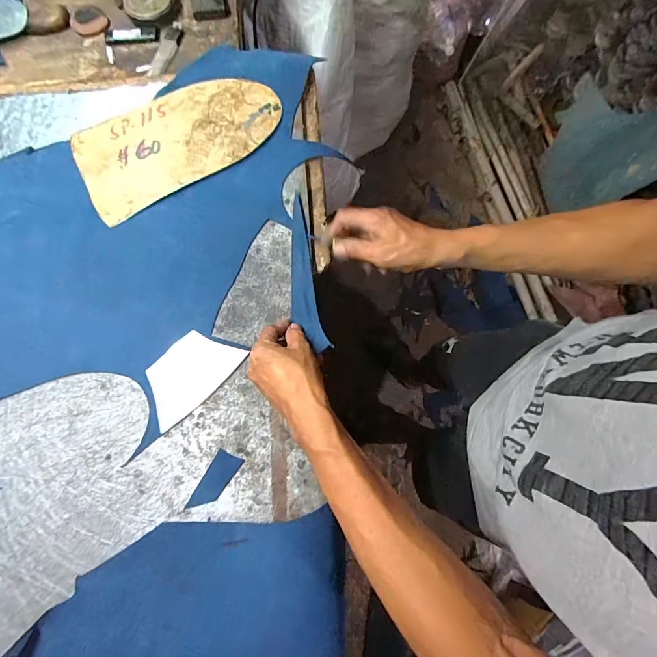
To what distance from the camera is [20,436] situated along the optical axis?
43.9 cm

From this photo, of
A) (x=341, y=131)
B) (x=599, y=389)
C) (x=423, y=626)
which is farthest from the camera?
(x=341, y=131)

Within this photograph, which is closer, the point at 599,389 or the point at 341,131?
the point at 599,389

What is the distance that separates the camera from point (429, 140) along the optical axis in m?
1.606

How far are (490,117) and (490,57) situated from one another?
217mm

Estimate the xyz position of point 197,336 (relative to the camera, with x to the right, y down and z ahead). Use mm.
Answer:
(-161, 10, 463)

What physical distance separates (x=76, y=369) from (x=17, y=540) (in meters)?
0.191

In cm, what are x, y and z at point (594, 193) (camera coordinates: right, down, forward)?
(93.3, -47.4, 132.6)

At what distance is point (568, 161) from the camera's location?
1394 mm

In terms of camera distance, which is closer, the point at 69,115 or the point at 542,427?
the point at 542,427

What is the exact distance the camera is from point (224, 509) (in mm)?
422

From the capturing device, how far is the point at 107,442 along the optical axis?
43.9 centimetres

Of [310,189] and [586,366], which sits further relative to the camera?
[310,189]

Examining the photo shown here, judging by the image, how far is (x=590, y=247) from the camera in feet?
1.219

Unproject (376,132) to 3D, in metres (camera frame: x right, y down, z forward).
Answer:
(0.180, -0.738, 1.422)

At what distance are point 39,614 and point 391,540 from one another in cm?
39.2

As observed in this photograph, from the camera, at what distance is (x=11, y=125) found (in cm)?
53.2

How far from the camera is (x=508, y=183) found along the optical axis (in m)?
1.481

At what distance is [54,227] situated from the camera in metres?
0.498

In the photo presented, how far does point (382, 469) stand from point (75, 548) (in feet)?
3.321

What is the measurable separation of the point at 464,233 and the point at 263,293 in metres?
0.248

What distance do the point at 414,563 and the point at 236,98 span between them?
583 millimetres

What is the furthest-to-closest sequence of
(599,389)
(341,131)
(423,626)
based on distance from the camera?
(341,131) → (599,389) → (423,626)
